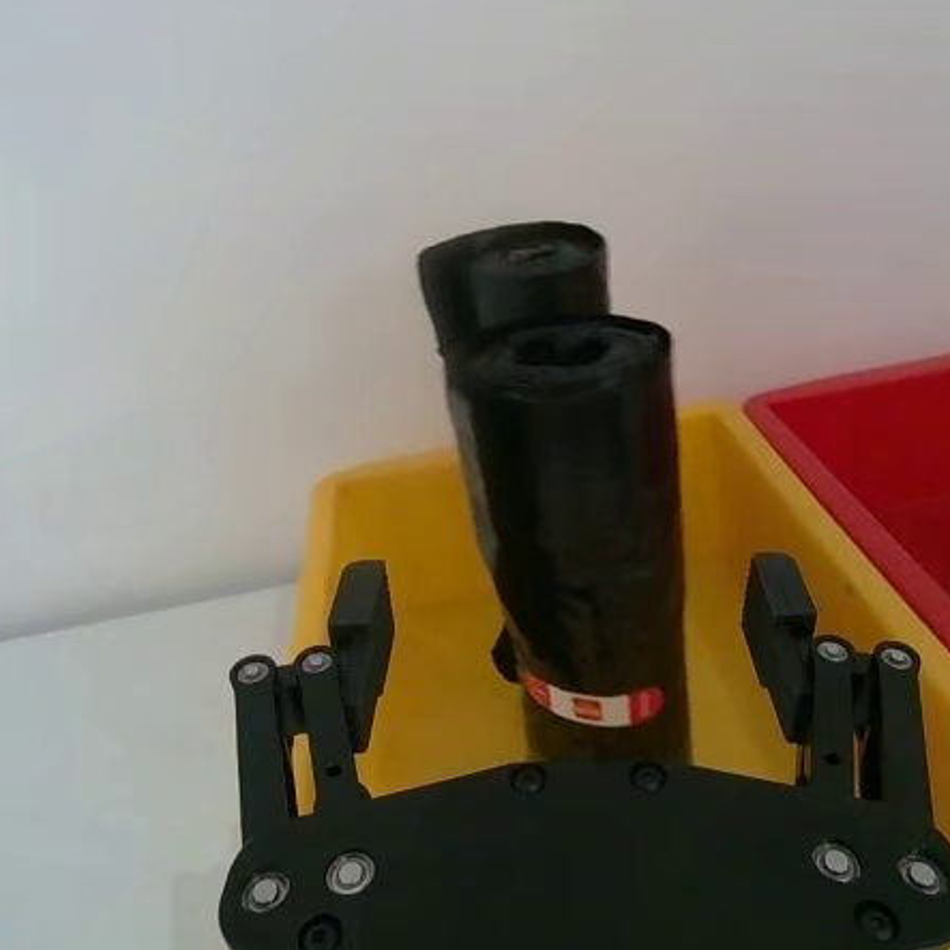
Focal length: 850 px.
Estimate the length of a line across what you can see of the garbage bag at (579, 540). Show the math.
Actual size ≈ 4.6 cm
Endpoints: (494, 547), (680, 533)
Size in the image = √((680 − 494)² + (547 − 533)²) = 187 px
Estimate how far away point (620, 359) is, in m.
0.180
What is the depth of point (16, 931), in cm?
27.6
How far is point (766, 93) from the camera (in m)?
0.341
